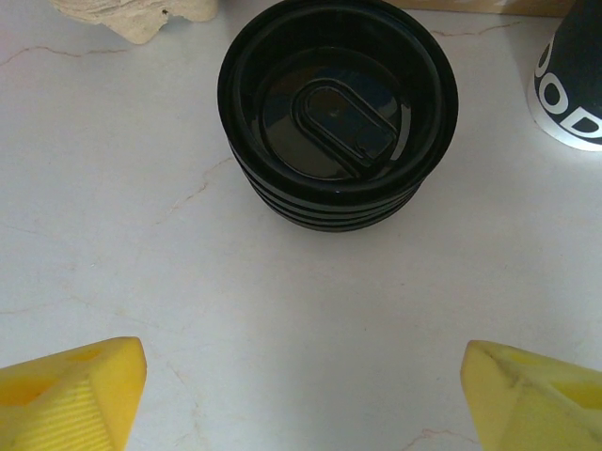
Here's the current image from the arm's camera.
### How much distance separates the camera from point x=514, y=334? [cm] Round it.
about 17 cm

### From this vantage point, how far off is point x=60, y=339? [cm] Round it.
about 19 cm

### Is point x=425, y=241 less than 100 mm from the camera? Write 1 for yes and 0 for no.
0

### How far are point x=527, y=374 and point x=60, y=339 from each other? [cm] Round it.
about 21 cm

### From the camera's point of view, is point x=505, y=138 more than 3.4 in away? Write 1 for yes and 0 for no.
1

